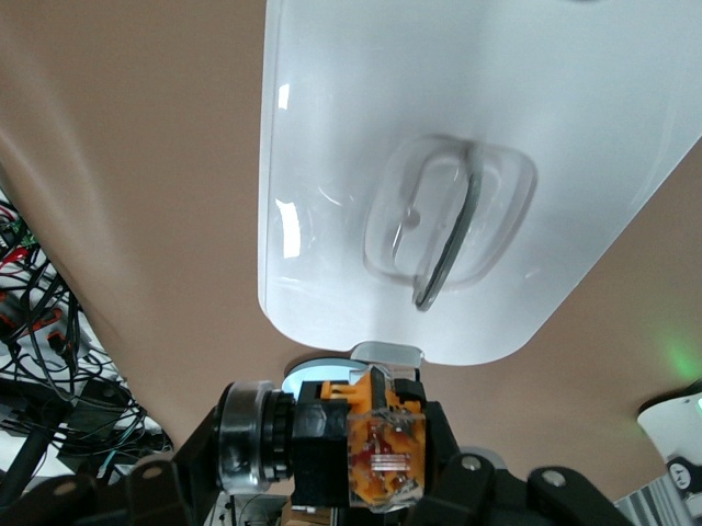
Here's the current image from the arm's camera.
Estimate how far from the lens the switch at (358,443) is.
0.123 m or so.
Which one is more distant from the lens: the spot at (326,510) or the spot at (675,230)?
The spot at (675,230), it's more distant.
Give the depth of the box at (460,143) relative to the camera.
Its depth is about 0.232 m.
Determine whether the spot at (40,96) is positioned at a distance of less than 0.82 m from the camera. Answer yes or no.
yes
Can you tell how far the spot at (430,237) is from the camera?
0.281 m.
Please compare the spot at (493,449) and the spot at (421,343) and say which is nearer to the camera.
The spot at (421,343), by the look of it.
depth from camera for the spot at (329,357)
That's 0.669 m.
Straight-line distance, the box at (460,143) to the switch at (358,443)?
~0.171 m
